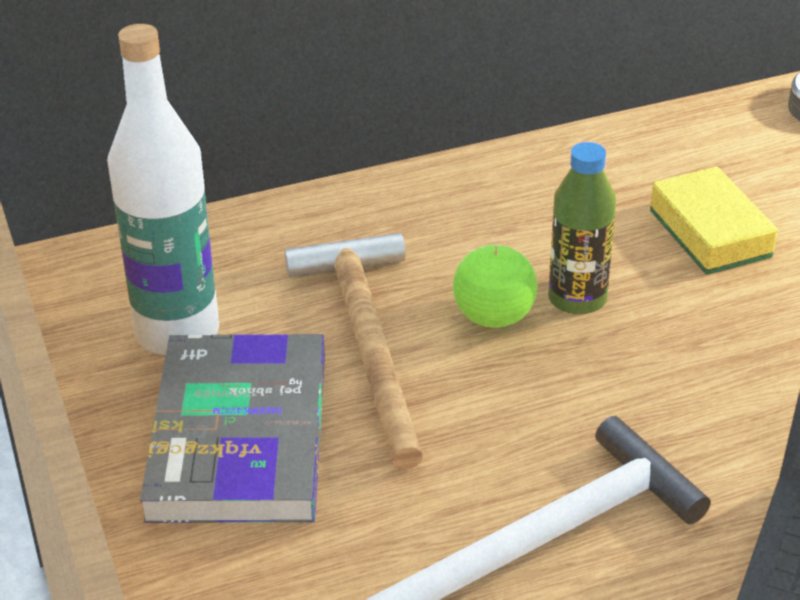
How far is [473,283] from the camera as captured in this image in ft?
4.574

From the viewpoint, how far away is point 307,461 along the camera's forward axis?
1271 mm

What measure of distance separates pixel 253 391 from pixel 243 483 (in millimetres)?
106

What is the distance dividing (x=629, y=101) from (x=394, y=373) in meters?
0.733

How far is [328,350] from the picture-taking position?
55.64 inches

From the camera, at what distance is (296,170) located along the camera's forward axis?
184.2 centimetres

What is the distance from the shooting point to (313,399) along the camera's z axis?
4.353 ft

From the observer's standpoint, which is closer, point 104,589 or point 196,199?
point 104,589

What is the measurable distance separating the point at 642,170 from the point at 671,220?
0.110m

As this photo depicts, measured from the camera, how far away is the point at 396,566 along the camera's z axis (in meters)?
1.220

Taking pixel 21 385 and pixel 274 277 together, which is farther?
pixel 274 277

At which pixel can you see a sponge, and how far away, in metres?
(712, 220), 1.497 metres

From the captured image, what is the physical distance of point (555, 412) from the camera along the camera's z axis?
1349 mm

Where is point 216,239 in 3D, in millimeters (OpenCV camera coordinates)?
(-176, -58, 1540)

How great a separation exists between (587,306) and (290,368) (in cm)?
28.0

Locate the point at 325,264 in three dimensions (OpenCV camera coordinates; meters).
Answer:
(-0.069, -0.033, 1.483)

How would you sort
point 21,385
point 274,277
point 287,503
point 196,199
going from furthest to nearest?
point 274,277 → point 196,199 → point 287,503 → point 21,385

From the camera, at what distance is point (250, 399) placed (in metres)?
1.328
